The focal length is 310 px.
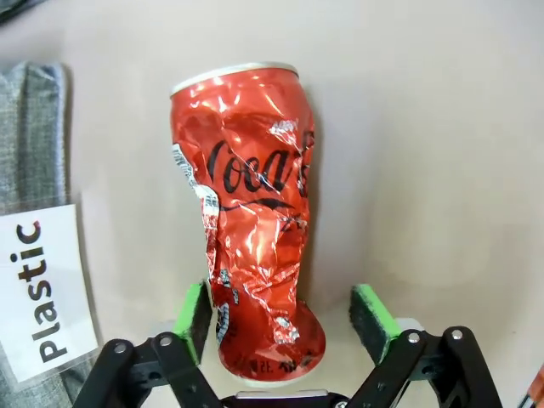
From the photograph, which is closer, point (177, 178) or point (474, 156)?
point (474, 156)

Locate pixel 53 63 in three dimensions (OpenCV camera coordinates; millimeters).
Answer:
(-145, -97, 150)

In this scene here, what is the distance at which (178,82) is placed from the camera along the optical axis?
0.483ft

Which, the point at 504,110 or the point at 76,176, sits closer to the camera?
the point at 504,110

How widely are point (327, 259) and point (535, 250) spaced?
0.390ft

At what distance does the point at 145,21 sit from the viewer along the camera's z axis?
0.144 metres

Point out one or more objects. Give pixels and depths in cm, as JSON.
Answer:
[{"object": "red can", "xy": [252, 221], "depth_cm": 11.2}]

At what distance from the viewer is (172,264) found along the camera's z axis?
0.547 ft

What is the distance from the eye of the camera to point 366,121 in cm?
13.3

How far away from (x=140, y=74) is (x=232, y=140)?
9.2cm

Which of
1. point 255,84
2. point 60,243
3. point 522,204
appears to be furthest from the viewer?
point 60,243

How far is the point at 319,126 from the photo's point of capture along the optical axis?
0.452 feet

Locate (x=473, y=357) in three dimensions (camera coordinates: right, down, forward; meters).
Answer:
(0.063, 0.046, 0.075)

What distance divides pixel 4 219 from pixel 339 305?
0.623ft

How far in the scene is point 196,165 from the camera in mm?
110

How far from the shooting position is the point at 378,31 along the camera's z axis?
123 millimetres

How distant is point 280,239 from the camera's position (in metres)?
0.113

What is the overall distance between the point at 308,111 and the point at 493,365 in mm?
184
